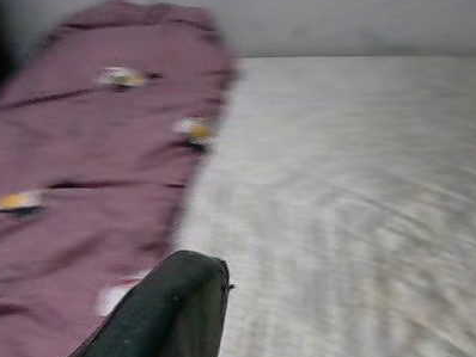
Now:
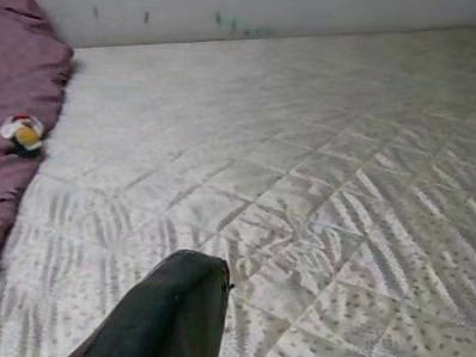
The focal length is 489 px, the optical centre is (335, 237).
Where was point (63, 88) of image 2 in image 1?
[226, 93]
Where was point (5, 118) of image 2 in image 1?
[181, 116]
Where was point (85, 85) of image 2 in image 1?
[244, 91]
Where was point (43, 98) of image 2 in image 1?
[210, 100]
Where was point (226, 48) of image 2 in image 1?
[370, 63]
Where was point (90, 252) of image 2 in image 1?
[249, 240]
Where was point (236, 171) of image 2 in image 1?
[378, 180]
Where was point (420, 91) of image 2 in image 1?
out of view
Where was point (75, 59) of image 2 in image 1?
[237, 67]
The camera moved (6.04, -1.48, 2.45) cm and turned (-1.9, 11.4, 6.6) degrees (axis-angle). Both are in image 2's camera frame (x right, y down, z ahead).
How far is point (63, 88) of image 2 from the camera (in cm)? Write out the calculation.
In image 1: (226, 93)
Lens distortion: small
Without the rotation = (226, 93) rotated by (1.9, -11.4, -6.6) degrees = (97, 85)
Shift in x = 97 - 63 = 34 px
Pixels from centre = 97 - 335 = -238 px
Depth = (focal length * move right - pixels from centre * move ahead) / shift = (489 * 6.04 - (-238) * 2.45) / 34 = (2953.56 - (-583.1)) / 34 = 3536.66 / 34 = 104.0 cm
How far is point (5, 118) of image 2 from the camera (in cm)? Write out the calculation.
In image 1: (181, 116)
Lens distortion: small
Without the rotation = (181, 116) rotated by (1.9, -11.4, -6.6) degrees = (48, 113)
Shift in x = 48 - 5 = 43 px
Pixels from centre = 48 - 335 = -287 px
Depth = (focal length * move right - pixels from centre * move ahead) / shift = (489 * 6.04 - (-287) * 2.45) / 43 = (2953.56 - (-703.15)) / 43 = 3656.71 / 43 = 85.0 cm
